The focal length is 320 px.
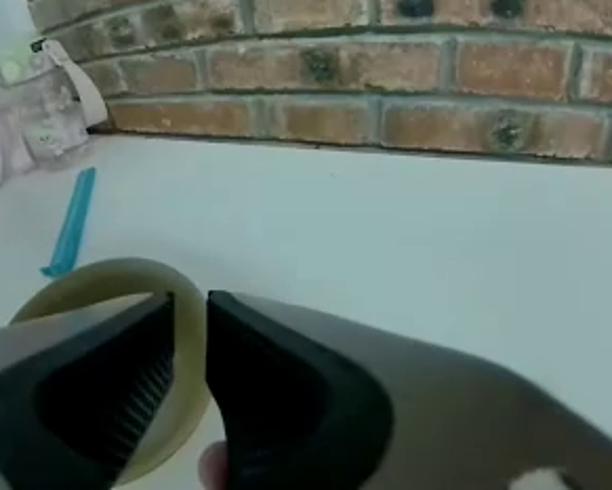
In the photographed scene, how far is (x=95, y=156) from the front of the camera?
1.149 ft

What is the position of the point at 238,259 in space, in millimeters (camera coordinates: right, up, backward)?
(-50, -12, -245)

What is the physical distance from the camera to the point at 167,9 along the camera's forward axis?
24.8cm

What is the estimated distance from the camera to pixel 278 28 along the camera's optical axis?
10.02 inches

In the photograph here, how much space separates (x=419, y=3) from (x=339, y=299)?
24.1cm

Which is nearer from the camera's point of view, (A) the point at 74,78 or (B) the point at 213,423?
(B) the point at 213,423

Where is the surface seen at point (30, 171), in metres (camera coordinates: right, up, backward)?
(-0.380, 0.080, -0.326)

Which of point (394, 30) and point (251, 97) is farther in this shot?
point (251, 97)

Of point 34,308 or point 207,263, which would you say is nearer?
point 34,308

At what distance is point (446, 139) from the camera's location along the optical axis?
0.31 m

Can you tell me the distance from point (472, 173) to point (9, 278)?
438 mm

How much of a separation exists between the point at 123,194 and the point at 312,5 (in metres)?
0.27

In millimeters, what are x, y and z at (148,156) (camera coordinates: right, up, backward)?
(-191, 103, -346)

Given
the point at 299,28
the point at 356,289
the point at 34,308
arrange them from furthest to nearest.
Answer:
1. the point at 299,28
2. the point at 356,289
3. the point at 34,308

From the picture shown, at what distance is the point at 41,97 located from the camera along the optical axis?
25.2 cm

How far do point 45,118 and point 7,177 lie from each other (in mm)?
132

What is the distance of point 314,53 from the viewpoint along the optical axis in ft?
0.88

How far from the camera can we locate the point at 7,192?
0.29 meters

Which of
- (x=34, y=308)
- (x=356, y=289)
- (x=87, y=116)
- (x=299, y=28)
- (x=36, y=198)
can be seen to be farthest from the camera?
(x=87, y=116)

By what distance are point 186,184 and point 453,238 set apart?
248 mm

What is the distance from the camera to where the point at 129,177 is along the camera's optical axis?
1.040 feet

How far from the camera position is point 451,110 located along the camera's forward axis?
28.8cm

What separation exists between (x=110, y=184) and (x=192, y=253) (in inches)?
6.24
